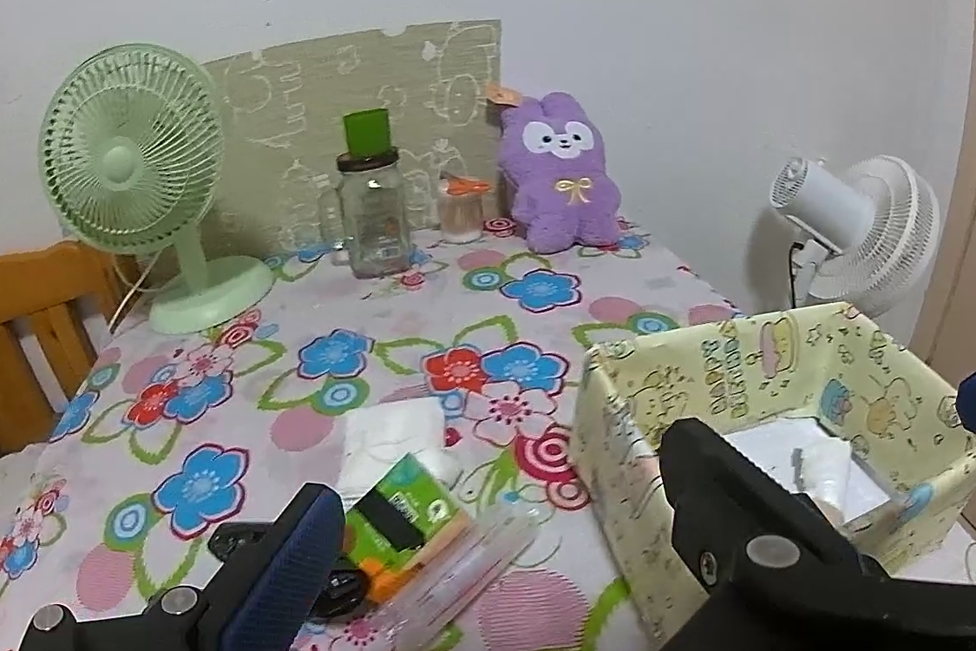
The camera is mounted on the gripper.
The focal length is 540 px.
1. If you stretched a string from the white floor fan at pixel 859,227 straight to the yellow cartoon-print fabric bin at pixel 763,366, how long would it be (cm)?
54.9 cm
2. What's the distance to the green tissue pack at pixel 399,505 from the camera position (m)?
0.268 m
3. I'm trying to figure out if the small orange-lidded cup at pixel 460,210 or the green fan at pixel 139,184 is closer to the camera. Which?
the green fan
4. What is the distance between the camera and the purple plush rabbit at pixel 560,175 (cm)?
61.5 cm
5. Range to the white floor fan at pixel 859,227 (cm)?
71.0 cm
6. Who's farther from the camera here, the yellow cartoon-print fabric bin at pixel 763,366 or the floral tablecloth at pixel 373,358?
the floral tablecloth
